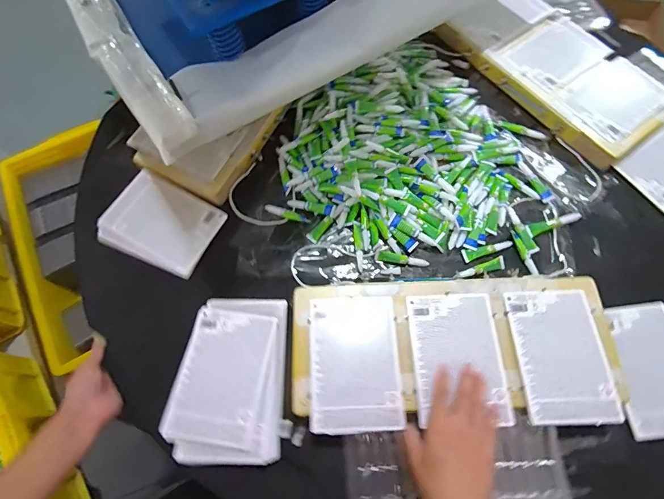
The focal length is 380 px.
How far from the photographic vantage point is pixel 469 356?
0.495 meters

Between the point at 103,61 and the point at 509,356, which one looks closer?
the point at 509,356

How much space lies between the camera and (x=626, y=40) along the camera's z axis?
747 mm

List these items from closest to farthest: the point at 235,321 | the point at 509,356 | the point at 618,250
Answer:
1. the point at 509,356
2. the point at 235,321
3. the point at 618,250

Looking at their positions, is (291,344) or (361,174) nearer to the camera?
(291,344)

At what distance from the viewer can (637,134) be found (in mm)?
620

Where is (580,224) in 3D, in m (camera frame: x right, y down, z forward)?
(0.402, -0.040, 0.608)

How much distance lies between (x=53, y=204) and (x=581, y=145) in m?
1.121

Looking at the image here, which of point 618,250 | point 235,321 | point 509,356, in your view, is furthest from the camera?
point 618,250

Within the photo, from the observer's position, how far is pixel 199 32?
1.601 ft

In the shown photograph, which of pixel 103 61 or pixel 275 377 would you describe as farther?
pixel 103 61

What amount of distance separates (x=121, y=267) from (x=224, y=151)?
0.247 meters

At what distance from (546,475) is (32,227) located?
42.96 inches

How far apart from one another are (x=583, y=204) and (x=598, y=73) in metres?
0.255

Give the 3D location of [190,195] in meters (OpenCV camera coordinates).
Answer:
(-0.229, -0.087, 0.610)

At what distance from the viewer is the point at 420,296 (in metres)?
0.528

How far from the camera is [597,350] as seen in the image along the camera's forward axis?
49.0 cm

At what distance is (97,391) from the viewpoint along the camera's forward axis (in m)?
0.478

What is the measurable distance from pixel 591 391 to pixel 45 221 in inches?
43.31

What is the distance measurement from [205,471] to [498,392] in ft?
1.247

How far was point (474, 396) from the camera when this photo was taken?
17.27 inches

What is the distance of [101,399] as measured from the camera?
0.471m

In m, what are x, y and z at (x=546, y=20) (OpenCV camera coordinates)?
(0.413, -0.442, 0.725)
